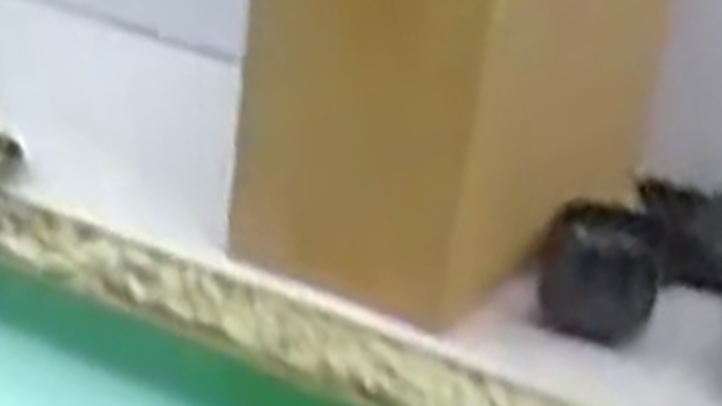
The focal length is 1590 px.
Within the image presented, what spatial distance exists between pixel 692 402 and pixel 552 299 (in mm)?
80

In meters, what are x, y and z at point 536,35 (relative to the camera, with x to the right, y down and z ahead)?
(0.085, -0.081, 0.778)

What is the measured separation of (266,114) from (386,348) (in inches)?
4.66

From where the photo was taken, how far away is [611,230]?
2.561 ft

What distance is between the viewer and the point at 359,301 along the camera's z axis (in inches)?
27.61

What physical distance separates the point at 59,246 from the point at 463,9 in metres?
0.222

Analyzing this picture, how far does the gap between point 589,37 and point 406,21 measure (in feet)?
0.536

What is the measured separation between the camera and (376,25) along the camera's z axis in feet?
2.179

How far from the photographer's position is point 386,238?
2.271 feet

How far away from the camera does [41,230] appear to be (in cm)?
74.1

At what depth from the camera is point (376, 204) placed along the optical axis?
2.259 ft

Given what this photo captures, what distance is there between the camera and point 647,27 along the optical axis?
797 mm

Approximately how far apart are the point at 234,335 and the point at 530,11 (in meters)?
0.228

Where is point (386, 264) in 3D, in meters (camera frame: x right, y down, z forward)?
(0.011, 0.027, 0.695)

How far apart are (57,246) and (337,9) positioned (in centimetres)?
17.4

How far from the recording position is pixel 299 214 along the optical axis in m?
0.710

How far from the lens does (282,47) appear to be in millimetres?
689

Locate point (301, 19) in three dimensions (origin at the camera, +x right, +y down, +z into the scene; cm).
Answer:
(-2.5, -7.8, 68.0)
